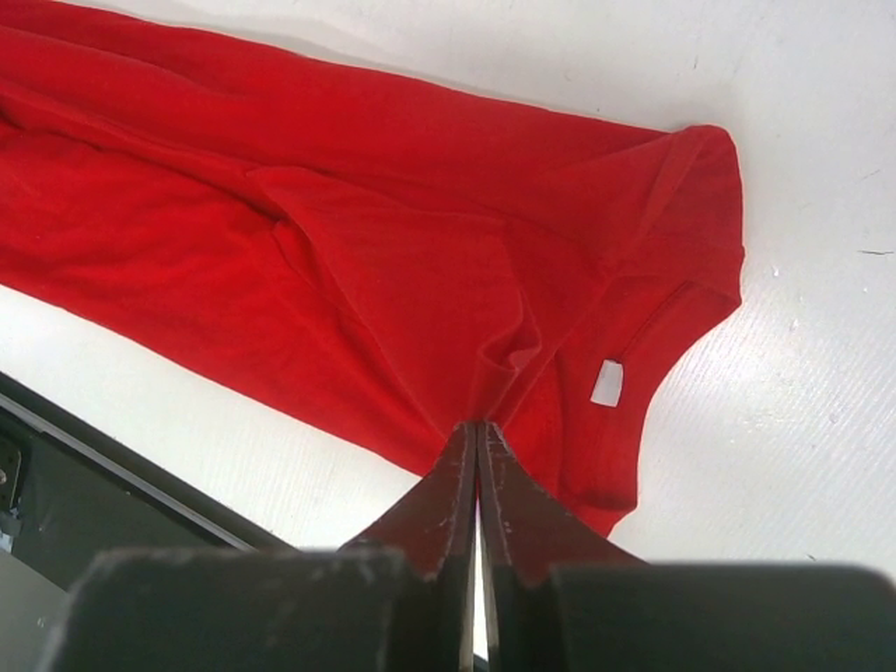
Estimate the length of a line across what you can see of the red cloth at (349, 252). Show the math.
True size ≈ 22.7 cm
Edge pixels: (317, 426), (384, 72)
Size in pixels = √((384 − 317)² + (426 − 72)²) = 360 px
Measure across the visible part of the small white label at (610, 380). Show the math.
True size ≈ 2.7 cm
Edge pixels: (602, 405), (617, 361)
Size in pixels = √((617 − 602)² + (405 − 361)²) = 46 px
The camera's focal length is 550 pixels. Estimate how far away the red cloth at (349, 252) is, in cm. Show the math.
Depth = focal length × true size / size in pixels = 550 × 22.7 / 360 = 34.7 cm
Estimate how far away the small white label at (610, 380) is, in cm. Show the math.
Depth = focal length × true size / size in pixels = 550 × 2.7 / 46 = 32.3 cm
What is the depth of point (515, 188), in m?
0.311
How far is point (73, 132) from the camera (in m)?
0.384
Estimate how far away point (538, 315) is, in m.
0.317
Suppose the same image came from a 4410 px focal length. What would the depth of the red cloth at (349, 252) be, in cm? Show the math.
Depth = focal length × true size / size in pixels = 4410 × 22.7 / 360 = 278.1 cm
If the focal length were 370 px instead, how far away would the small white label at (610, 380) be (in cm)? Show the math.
Depth = focal length × true size / size in pixels = 370 × 2.7 / 46 = 21.7 cm
